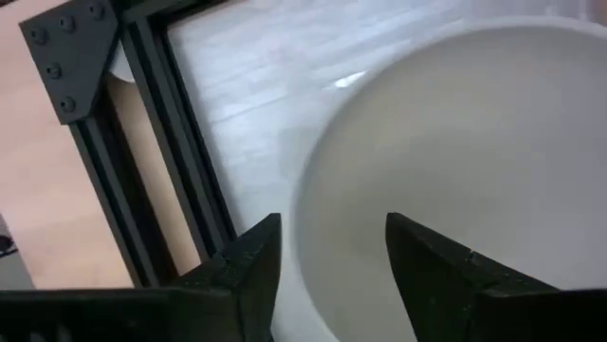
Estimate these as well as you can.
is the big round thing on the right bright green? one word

White

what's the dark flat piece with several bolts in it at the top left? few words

A black corner bracket plate

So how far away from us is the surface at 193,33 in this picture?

Roughly 19.3 cm from the viewpoint.

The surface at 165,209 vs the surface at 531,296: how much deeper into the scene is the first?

The gap is 17.1 cm.

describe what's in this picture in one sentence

A close-up view with two black gripper fingers over a large round pale plate-like object on a light shiny surface, next to black metal frame rails joined by a bolted bracket.

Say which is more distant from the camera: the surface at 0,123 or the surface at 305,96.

The surface at 0,123 sits farther back.

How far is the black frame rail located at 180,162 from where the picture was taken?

That's 19.3 cm.

